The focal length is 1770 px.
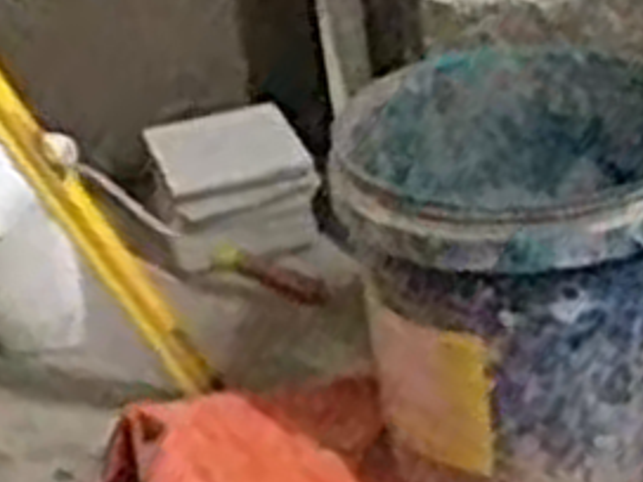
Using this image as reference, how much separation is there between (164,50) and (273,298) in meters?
0.388

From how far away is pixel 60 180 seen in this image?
1.512 m

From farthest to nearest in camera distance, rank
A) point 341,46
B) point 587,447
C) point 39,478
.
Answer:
point 341,46
point 39,478
point 587,447

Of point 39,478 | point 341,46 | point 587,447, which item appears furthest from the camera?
point 341,46

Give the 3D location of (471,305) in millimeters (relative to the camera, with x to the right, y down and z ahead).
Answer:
(115, 50, 1356)

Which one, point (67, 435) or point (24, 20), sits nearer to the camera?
point (67, 435)

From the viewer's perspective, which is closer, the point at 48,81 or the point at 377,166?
the point at 377,166

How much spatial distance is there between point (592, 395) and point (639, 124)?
260 millimetres

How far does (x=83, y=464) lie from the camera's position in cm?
164.4

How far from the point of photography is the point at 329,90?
192.1 cm

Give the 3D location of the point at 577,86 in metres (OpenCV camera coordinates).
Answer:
(0.220, -0.133, 1.512)

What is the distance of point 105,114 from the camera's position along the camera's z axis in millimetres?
2028

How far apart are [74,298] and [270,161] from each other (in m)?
0.329

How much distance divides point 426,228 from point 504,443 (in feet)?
0.663

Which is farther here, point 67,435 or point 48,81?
point 48,81

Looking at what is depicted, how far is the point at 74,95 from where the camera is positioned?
199.9 centimetres

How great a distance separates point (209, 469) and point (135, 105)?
0.671m

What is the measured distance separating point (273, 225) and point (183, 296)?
7.26 inches

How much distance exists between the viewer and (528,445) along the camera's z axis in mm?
1402

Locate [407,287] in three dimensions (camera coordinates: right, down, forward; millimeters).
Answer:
(67, 36, 1379)

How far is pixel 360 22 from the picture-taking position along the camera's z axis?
189.4cm

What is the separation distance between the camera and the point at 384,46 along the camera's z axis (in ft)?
6.034

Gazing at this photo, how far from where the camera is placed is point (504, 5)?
1.739m
